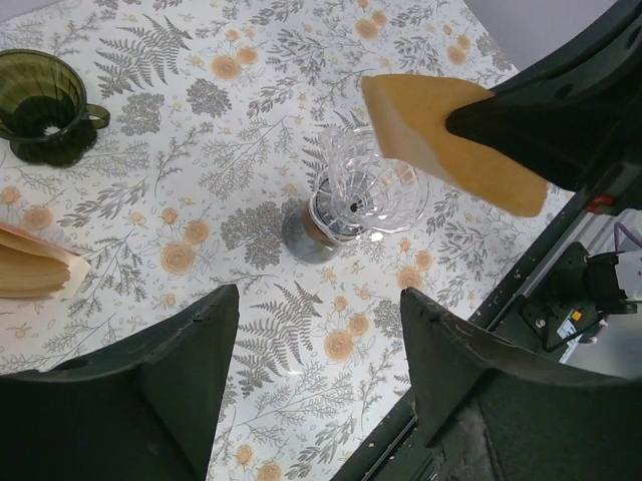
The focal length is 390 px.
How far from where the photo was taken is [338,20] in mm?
652

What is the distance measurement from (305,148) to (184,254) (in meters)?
0.231

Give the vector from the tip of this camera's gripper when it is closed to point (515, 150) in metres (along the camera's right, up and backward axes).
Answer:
(0.106, 0.070, -0.061)

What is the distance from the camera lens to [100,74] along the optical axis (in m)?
0.507

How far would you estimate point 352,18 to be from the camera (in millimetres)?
663

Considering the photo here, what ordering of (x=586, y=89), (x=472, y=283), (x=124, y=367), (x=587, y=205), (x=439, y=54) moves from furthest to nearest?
1. (x=439, y=54)
2. (x=472, y=283)
3. (x=587, y=205)
4. (x=586, y=89)
5. (x=124, y=367)

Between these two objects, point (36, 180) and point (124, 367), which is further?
point (36, 180)

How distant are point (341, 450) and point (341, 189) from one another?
1.117ft

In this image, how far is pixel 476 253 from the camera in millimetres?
635

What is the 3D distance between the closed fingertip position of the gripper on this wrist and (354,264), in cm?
41.4

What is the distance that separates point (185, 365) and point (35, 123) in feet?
1.651

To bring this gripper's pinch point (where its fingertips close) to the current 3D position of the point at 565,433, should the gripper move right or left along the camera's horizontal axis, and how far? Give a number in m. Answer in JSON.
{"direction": "right", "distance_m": 0.035}

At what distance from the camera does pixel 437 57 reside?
0.705 m

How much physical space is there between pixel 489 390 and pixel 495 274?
0.620 meters

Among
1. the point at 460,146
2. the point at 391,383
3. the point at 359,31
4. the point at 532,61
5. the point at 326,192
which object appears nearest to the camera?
the point at 460,146

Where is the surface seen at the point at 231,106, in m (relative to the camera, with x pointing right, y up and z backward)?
(-0.130, 0.196, -0.555)

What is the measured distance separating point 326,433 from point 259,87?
0.490 m

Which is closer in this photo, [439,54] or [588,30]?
[588,30]

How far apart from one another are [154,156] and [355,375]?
39.1 centimetres

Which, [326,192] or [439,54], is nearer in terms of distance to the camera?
[326,192]

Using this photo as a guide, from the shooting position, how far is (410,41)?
0.693 metres

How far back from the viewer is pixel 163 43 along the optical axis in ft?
1.785

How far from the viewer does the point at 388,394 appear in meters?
0.534

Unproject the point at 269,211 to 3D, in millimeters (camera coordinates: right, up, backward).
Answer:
(-73, 44, -538)

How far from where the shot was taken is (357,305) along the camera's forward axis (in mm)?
549

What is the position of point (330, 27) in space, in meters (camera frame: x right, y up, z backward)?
(0.013, 0.359, -0.643)

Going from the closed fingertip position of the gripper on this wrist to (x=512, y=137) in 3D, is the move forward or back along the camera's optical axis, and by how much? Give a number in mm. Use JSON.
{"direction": "forward", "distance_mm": 54}
